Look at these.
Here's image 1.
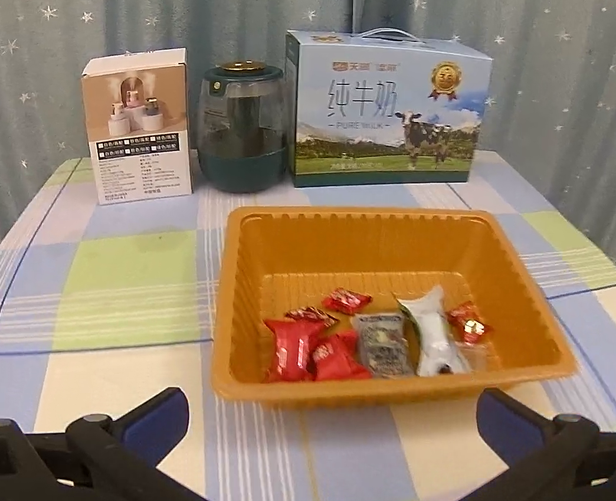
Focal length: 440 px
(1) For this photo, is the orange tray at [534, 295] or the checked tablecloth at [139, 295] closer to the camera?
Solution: orange tray
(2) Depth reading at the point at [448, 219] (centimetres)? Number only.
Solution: 43.6
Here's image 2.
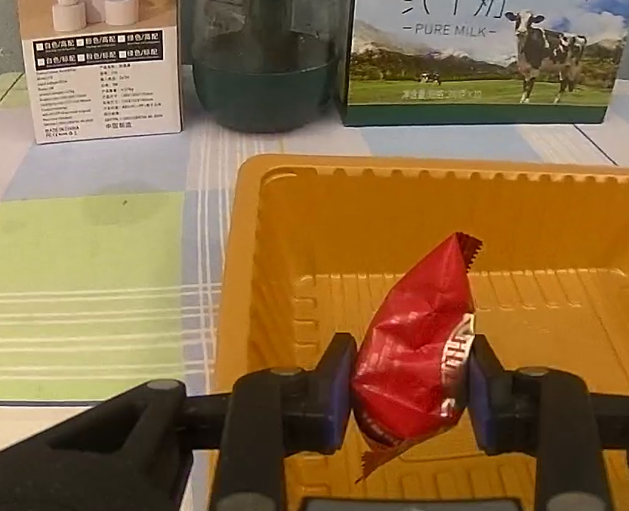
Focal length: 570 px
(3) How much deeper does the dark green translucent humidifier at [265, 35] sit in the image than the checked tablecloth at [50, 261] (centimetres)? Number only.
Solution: 7.6
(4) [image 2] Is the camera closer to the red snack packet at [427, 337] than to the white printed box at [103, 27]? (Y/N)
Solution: Y
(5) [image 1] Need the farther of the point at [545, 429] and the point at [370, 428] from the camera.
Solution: point at [370, 428]
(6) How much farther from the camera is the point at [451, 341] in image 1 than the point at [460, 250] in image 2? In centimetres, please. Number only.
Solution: 20.4
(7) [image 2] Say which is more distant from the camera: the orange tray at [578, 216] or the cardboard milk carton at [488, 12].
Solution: cardboard milk carton
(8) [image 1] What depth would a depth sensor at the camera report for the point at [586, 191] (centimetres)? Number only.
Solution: 104.5
